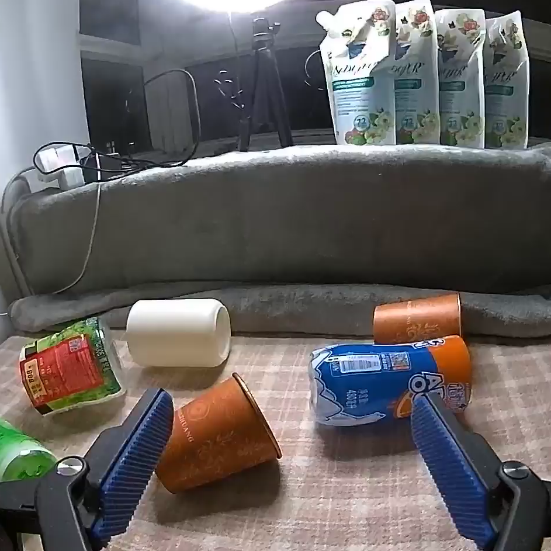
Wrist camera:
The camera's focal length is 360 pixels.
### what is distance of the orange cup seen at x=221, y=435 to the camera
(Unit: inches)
Around 8.8 inches

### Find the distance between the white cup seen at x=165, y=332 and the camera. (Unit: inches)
Around 13.6 inches

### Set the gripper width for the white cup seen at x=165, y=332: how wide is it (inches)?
Around 2.7 inches

